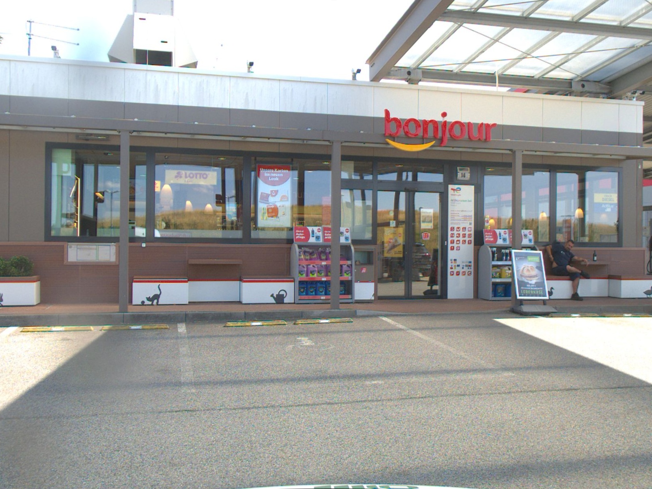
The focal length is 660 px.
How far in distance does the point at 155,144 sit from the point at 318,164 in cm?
471

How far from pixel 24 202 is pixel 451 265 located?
859 centimetres

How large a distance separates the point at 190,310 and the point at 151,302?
1079mm

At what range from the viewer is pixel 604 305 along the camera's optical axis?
42.8 feet

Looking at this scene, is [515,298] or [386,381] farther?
[515,298]

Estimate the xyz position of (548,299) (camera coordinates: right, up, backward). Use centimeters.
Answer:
(472, -111, -1390)

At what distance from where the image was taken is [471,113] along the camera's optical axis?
46.9ft

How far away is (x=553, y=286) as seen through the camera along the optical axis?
46.5ft

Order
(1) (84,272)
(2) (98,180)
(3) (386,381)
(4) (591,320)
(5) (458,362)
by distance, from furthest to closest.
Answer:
(2) (98,180) → (1) (84,272) → (4) (591,320) → (5) (458,362) → (3) (386,381)

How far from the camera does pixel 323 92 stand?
13.5m

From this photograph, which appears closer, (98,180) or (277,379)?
(277,379)

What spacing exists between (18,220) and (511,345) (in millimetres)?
8908

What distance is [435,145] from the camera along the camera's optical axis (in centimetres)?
1248

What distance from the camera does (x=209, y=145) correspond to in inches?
508

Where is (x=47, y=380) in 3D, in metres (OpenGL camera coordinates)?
(-2.85, -1.33, -6.77)

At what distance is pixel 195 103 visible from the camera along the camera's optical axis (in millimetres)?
12866

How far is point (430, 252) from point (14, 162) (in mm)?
9174

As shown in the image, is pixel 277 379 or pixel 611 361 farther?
pixel 611 361

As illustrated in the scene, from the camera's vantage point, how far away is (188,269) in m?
12.8

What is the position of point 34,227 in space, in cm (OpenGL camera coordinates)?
(-536, 29, -1215)

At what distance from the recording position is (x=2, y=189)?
39.5 feet

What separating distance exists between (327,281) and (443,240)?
2862 mm

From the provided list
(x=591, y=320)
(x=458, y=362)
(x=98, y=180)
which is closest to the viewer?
(x=458, y=362)
